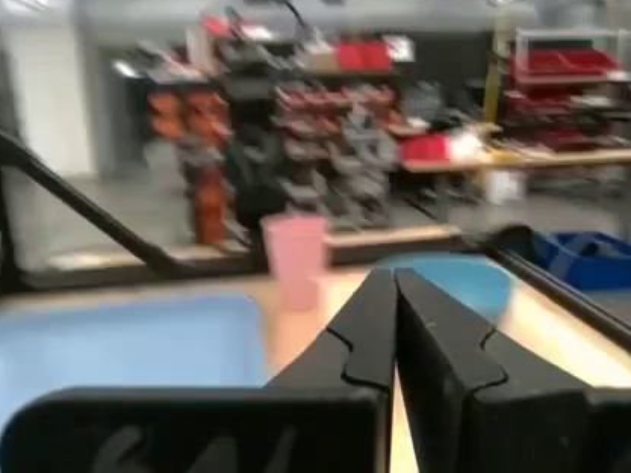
Estimate the pink cup at [295, 231]'s real width, not how big it looks in the image.
=> I'd estimate 70 mm.
Next: overall length of the pink cup at [295, 231].
=> That's around 120 mm.
What is the distance between the camera and the pink cup at [295, 231]?
=> 639 mm or so.
